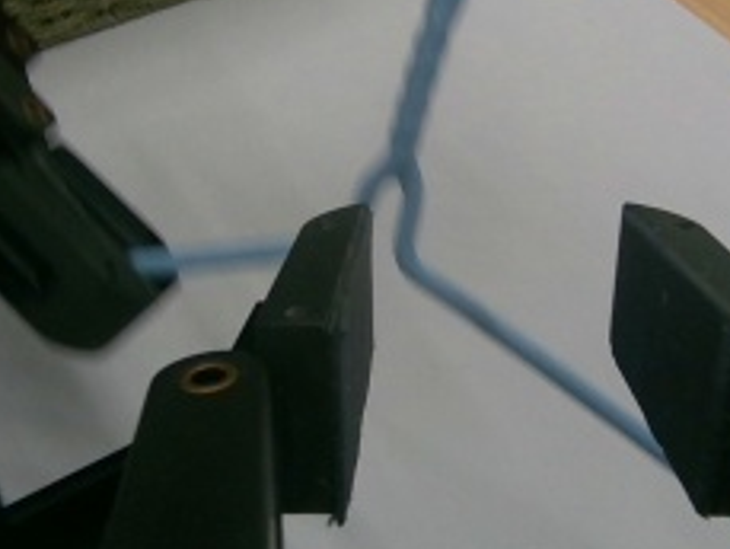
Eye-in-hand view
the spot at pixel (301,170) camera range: 296 mm
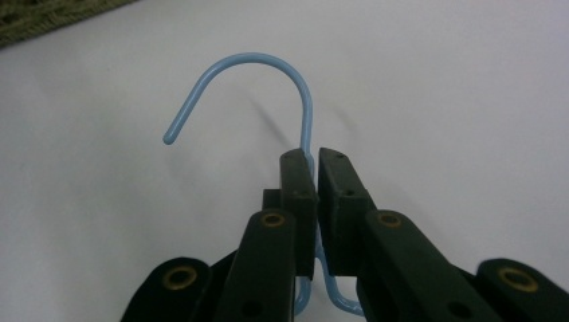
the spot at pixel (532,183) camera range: 144 mm
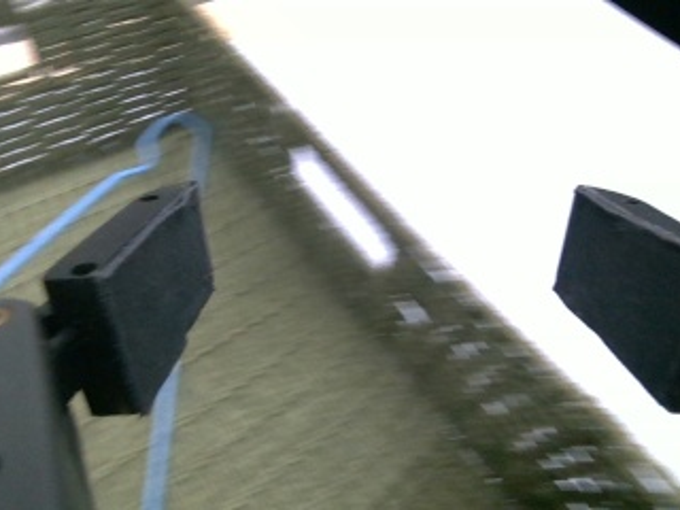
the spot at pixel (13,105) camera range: 294 mm
